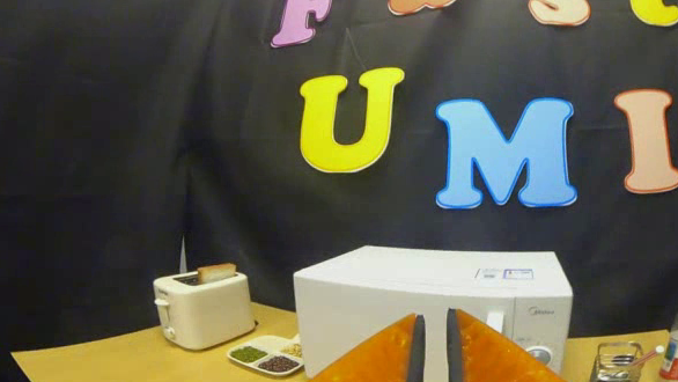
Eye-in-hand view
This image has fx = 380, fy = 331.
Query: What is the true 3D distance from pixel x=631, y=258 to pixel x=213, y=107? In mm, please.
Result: 1316
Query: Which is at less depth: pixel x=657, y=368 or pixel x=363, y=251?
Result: pixel x=657, y=368
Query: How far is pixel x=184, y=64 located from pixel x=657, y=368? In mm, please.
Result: 1578
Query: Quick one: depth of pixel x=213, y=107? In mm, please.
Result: 1217
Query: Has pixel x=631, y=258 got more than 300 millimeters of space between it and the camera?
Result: yes
